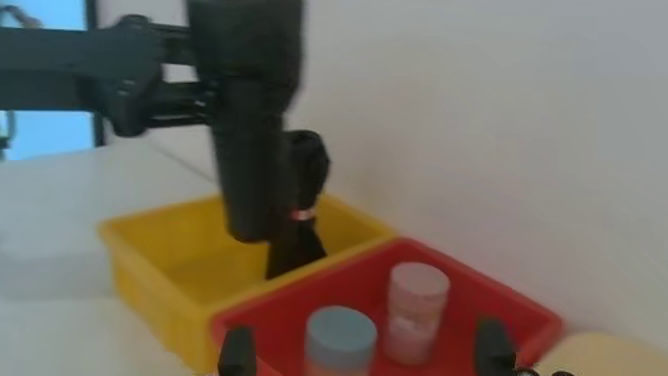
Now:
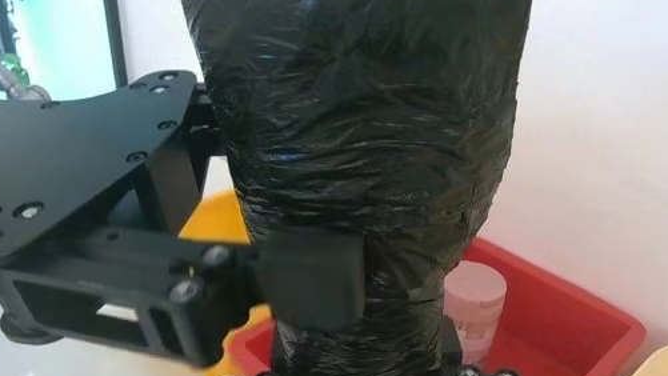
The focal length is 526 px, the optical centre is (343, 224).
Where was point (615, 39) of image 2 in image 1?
[536, 80]
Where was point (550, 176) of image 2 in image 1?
[485, 191]
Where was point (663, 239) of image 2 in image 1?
[573, 244]
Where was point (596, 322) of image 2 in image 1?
[521, 315]
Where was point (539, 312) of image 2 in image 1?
[474, 308]
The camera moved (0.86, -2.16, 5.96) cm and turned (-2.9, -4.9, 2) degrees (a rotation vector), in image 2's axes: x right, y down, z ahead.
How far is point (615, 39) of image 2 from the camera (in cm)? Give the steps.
In image 1: (536, 80)
Lens distortion: small
Without the rotation = (536, 80) rotated by (2.9, 4.9, -2) degrees = (586, 37)
Parallax in x = 586 - 615 = -29 px
Pixels from centre = 586 - 343 = 243 px
Depth = (focal length · move right - pixels from centre · move ahead) / parallax = (526 · 0.86 - 243 · 5.96) / (-29) = (452.36 - 1448.28) / (-29) = -995.92 / (-29) = 34.3 cm
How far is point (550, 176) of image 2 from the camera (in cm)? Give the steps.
In image 1: (485, 191)
Lens distortion: small
Without the rotation = (485, 191) rotated by (2.9, 4.9, -2) degrees = (534, 157)
Parallax in y = 157 - 176 = -19 px
Pixels from centre = 157 - 224 = -67 px
Depth = (focal length · move down - pixels from centre · move ahead) / parallax = (526 · (-2.16) - (-67) · 5.96) / (-19) = (-1136.16 - (-399.32)) / (-19) = -736.84 / (-19) = 38.8 cm
